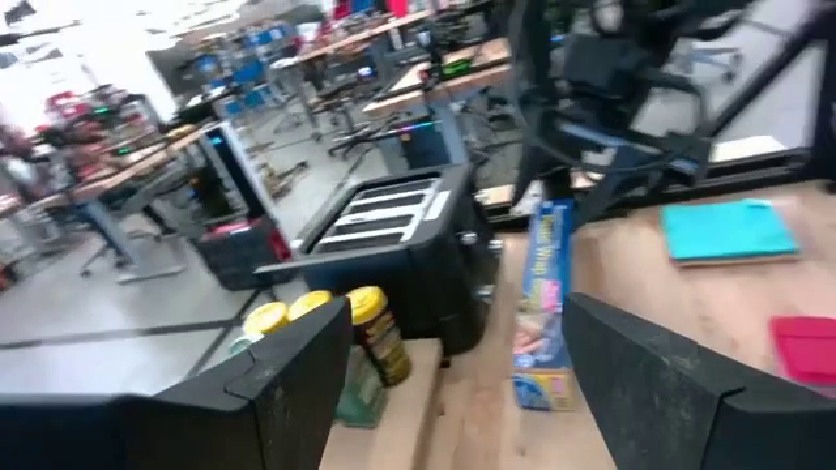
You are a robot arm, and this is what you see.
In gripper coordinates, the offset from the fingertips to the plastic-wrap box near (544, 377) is 4.3 inches to the right, 8.4 inches down and 9.6 inches forward.
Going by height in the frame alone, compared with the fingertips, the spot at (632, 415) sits lower.
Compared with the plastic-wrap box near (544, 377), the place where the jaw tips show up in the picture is higher.
